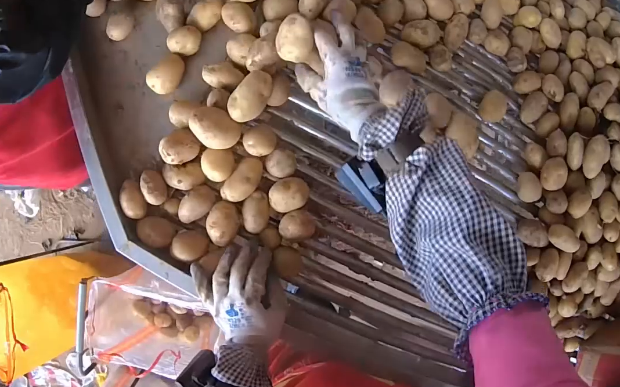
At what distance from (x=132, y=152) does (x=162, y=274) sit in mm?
199

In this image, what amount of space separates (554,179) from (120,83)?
74.8 centimetres

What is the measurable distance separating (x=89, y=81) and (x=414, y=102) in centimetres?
49.5

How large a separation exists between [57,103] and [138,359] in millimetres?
540

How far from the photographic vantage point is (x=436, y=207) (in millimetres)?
341

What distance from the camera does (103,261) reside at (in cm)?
100.0

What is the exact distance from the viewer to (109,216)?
0.45 m

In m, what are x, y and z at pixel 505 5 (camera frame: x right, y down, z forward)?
(0.391, -0.327, 0.529)

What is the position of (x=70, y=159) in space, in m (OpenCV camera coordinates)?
(-0.470, -0.056, 0.587)

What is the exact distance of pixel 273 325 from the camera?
451 mm

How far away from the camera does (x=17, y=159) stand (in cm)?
42.9

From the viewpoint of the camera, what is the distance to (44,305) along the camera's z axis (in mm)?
864

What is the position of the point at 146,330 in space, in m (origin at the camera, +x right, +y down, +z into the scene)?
(-0.436, 0.400, 0.872)

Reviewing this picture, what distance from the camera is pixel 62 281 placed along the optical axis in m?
0.90

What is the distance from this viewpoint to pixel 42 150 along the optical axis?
48.8 centimetres

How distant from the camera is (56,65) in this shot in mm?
313
